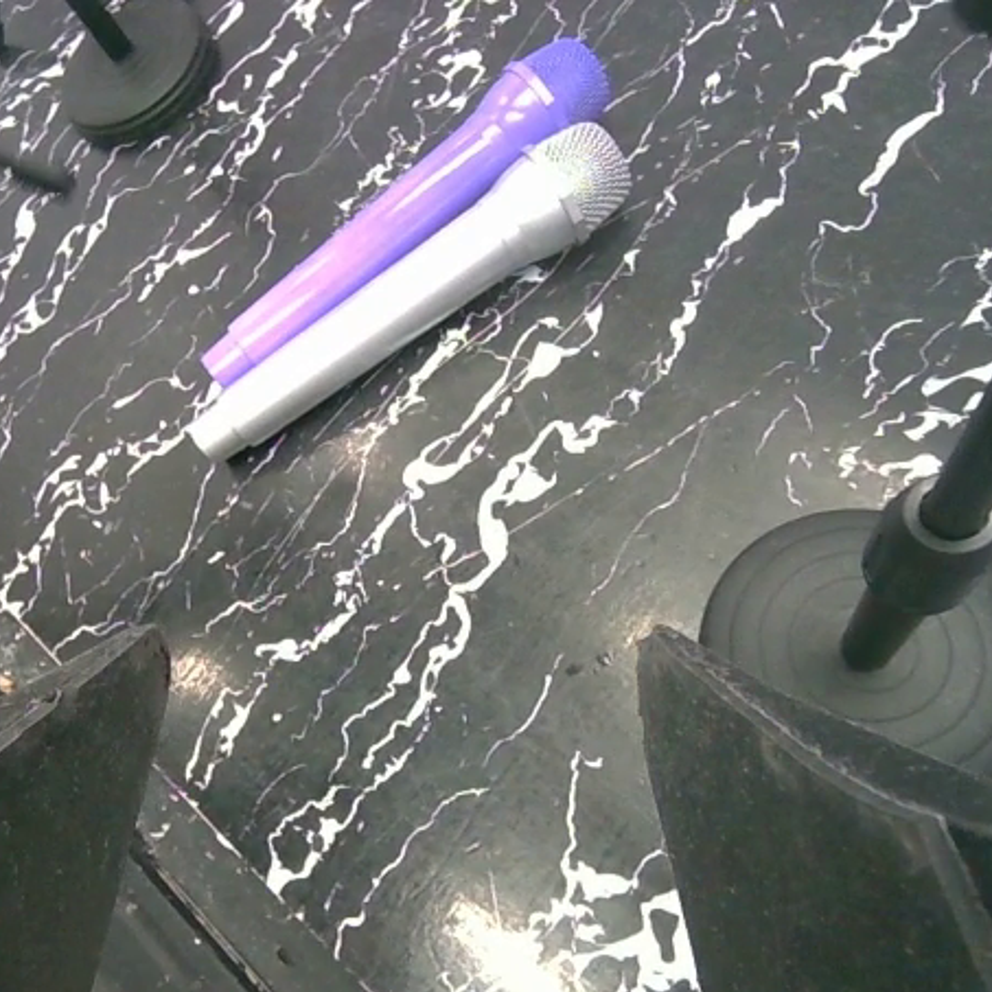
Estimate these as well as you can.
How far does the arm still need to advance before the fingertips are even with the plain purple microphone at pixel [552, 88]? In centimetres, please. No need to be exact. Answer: about 33 cm
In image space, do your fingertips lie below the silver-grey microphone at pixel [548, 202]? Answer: yep
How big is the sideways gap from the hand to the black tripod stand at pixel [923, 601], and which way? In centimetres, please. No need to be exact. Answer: right by 12 cm
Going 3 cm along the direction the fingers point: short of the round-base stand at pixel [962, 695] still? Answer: yep
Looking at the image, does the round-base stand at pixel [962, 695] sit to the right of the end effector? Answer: yep
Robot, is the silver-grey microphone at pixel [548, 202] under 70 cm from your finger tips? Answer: yep
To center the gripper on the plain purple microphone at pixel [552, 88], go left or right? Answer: right
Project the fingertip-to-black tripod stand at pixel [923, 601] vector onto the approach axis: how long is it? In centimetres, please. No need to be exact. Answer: about 3 cm
